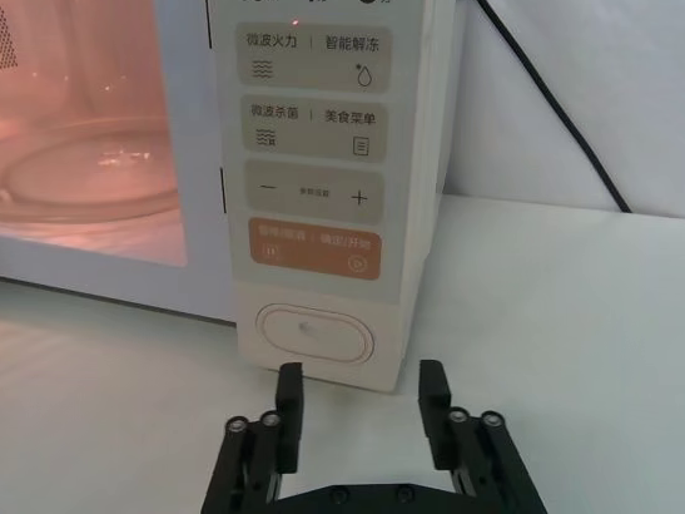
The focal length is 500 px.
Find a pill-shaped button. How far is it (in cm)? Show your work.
Position in the image: (314, 335)
Opposite edges: (255, 324), (373, 343)
Span in pixels = sqrt((373 - 255)^2 + (343 - 324)^2) = 120 px
Actual span ≈ 5.8 cm
Depth = focal length * actual span / span in pixels = 500 * 5.8 / 120 = 24.2 cm
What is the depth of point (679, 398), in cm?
25.5
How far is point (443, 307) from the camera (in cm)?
32.5
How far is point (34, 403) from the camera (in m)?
0.247
